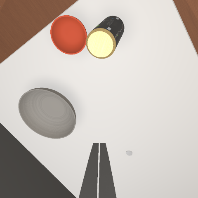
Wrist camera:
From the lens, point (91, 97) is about 553 mm away.
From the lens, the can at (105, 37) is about 320 mm away.
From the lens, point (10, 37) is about 1258 mm away.
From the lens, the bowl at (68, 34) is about 467 mm away.
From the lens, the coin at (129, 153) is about 635 mm away.
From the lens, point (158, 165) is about 637 mm away.
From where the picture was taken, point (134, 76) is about 490 mm away.
